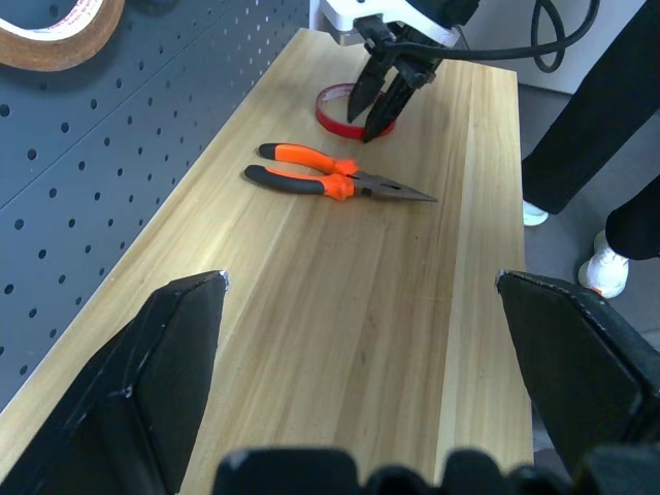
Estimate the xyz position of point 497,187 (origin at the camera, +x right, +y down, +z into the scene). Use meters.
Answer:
(0.161, -0.062, 0.390)

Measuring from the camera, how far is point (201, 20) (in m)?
0.310

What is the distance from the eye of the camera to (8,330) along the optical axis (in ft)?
0.717

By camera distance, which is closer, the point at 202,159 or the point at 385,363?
the point at 385,363

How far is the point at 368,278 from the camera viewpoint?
12.24 inches

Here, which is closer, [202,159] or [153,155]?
[153,155]

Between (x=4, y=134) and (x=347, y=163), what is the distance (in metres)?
0.248

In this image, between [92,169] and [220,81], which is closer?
[92,169]

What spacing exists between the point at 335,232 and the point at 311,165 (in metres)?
0.076

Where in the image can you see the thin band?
[336,103]

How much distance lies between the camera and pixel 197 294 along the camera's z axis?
8.5 centimetres

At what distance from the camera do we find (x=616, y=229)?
3.574ft

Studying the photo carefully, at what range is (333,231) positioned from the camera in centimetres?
33.6

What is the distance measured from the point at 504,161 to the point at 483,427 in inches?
10.77

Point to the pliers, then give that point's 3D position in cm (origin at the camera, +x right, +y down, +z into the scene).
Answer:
[330, 186], at (0.1, -5.6, 35.0)

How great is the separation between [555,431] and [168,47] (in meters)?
0.311

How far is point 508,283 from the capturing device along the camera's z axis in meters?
0.102

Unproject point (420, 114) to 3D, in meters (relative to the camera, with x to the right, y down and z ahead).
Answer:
(0.100, -0.151, 0.448)

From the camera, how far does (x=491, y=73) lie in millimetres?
521
